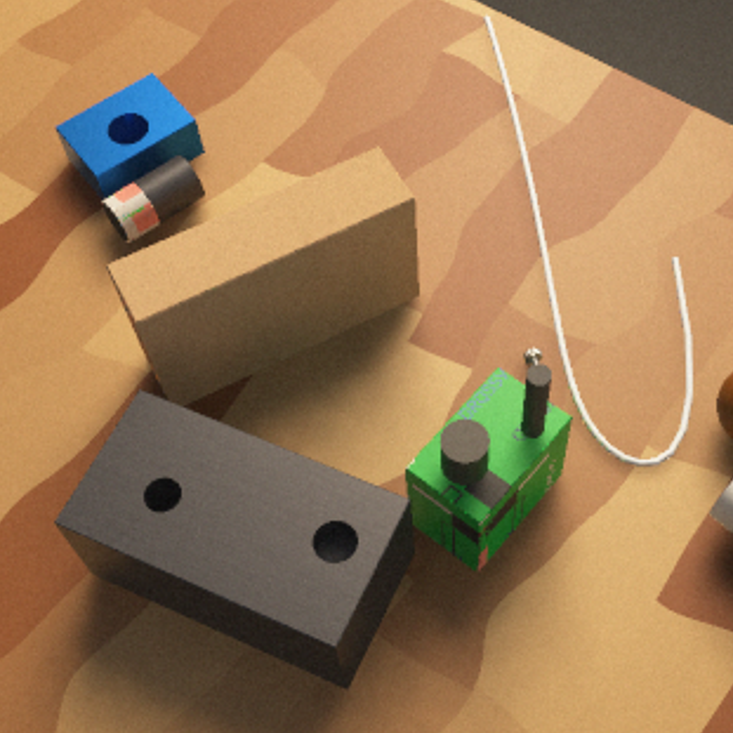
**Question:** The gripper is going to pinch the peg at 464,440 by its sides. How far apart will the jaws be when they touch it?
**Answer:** 0.02 meters

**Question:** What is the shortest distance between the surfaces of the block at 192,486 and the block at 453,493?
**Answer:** 0.01 meters

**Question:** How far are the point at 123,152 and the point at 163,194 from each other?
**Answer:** 0.04 meters

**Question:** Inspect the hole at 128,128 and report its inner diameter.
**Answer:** 0.02 meters

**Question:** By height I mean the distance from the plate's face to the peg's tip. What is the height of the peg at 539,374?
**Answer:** 0.05 meters

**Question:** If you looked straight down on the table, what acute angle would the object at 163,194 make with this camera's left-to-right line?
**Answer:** 38°

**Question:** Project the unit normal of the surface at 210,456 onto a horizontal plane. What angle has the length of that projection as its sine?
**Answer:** 0°

